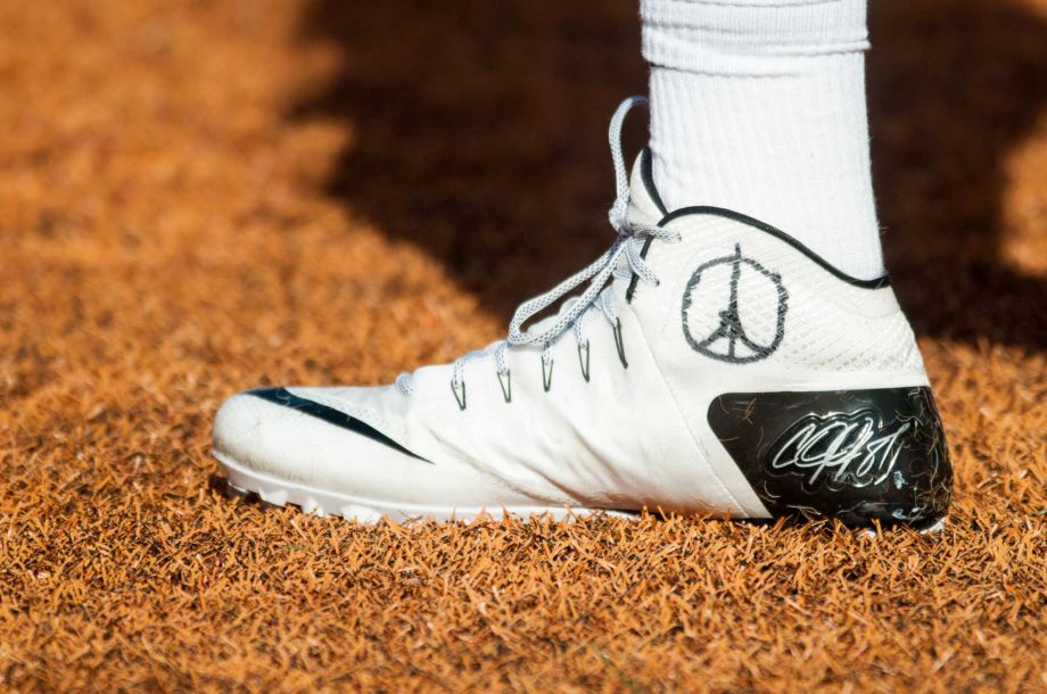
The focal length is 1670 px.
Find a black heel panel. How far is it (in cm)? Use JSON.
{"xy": [841, 453], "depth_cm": 67.7}
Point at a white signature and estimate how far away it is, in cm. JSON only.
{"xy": [842, 451], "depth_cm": 67.7}
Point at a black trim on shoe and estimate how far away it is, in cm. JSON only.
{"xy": [777, 234], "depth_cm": 66.9}
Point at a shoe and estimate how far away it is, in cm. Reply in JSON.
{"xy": [629, 394], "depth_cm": 69.2}
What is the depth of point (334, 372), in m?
0.938
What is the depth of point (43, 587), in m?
0.695
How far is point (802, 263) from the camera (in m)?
0.670
